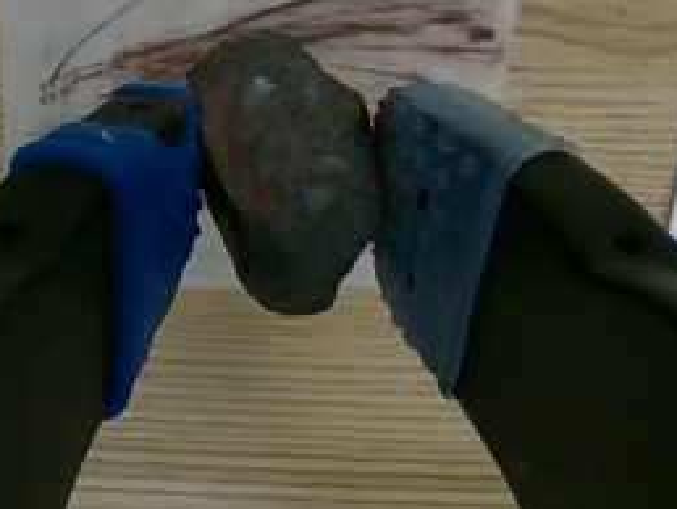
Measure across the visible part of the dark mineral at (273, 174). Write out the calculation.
Physical span ~ 2.1 cm
Edge pixels: (203, 185), (376, 159)
Span in pixels = sqrt((376 - 203)**2 + (185 - 159)**2) = 175 px
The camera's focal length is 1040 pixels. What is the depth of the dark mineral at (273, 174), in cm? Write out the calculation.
Depth = focal length * physical span / span in pixels = 1040 * 2.1 / 175 = 12.5 cm
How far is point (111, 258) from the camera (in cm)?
10.5
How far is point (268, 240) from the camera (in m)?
0.12
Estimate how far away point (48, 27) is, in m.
0.12
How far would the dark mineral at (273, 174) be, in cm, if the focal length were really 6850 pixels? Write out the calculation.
Depth = focal length * physical span / span in pixels = 6850 * 2.1 / 175 = 82.2 cm
